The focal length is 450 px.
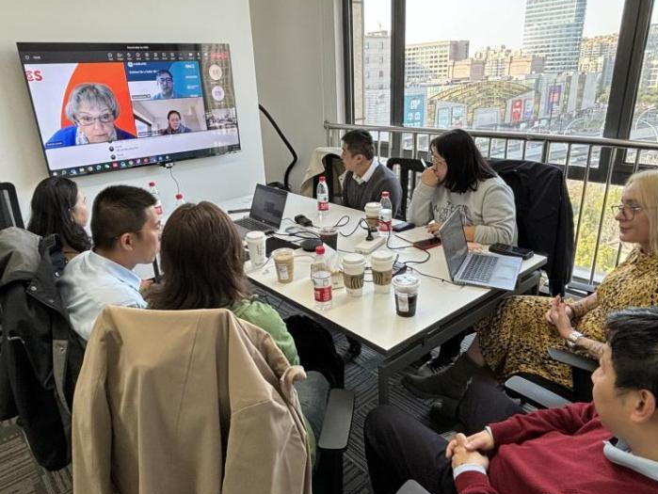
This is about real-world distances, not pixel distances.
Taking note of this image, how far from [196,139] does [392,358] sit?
8.27 feet

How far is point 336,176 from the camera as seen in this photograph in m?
3.25

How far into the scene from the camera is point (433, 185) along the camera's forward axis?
2.39m

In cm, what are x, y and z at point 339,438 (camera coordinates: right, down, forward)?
(3, 49, 113)

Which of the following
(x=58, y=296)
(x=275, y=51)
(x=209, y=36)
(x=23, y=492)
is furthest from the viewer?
(x=275, y=51)

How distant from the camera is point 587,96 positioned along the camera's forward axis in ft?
9.11

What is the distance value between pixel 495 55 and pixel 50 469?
3.41m

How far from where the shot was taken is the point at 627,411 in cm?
82

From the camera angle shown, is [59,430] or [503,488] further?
[59,430]

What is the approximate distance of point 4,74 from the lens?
260 centimetres

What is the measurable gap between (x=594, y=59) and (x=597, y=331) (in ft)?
6.26

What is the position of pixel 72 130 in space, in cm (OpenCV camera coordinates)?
(-163, -74, 282)

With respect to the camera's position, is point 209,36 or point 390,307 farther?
point 209,36

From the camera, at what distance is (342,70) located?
412cm

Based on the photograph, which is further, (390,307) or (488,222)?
(488,222)

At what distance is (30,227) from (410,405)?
1.90 meters

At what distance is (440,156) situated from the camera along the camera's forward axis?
2300 mm

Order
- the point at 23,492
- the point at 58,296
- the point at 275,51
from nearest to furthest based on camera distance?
the point at 58,296 < the point at 23,492 < the point at 275,51

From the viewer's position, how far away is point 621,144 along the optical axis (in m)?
2.53

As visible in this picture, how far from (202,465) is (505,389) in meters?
1.04

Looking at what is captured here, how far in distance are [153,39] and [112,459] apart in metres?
2.97

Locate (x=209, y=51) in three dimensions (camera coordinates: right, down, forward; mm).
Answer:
(-876, -1429, 3259)

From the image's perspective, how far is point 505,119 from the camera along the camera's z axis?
10.4 feet
